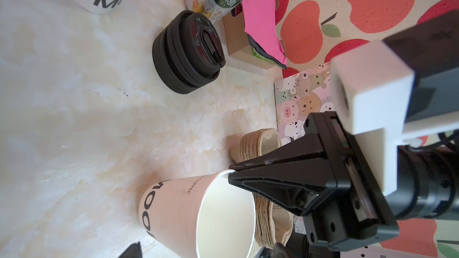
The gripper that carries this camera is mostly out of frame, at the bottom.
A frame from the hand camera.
1. How much space is there between your fingertips and the cup at <197, 213>? No need to be exact. Don't use digits.
Three centimetres.
